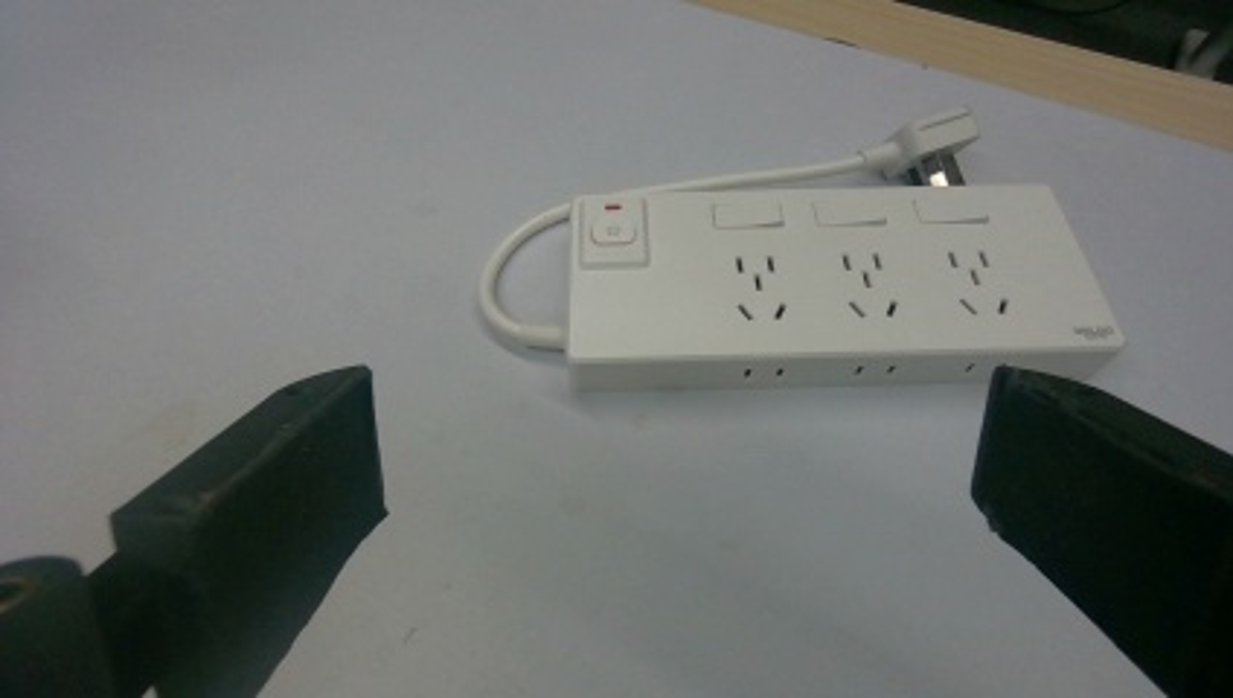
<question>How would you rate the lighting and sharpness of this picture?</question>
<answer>The lighting is rather dim and the picture is slightly soft, but the main features are still clear.</answer>
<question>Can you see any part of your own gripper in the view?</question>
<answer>Yes, two dark jaws.</answer>
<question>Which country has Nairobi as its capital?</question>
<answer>Kenya</answer>
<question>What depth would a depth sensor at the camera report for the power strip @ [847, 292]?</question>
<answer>0.251 m.</answer>
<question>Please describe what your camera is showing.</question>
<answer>A white power strip with its cord and plug lies on a pale surface, with two dark gripper jaws in the foreground and a light wooden edge at the top right.</answer>
